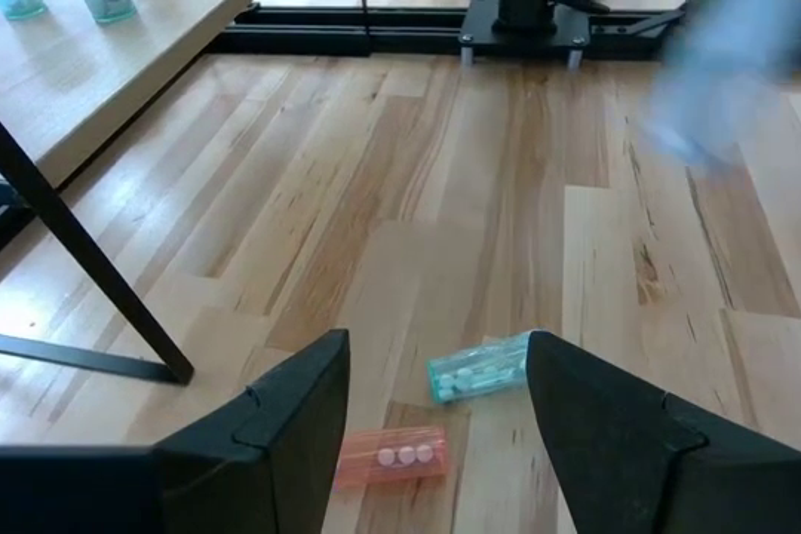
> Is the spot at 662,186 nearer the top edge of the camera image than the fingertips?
yes
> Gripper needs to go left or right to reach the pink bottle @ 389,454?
left
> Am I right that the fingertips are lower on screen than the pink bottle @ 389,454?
no
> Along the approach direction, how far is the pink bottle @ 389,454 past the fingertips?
about 8.6 cm
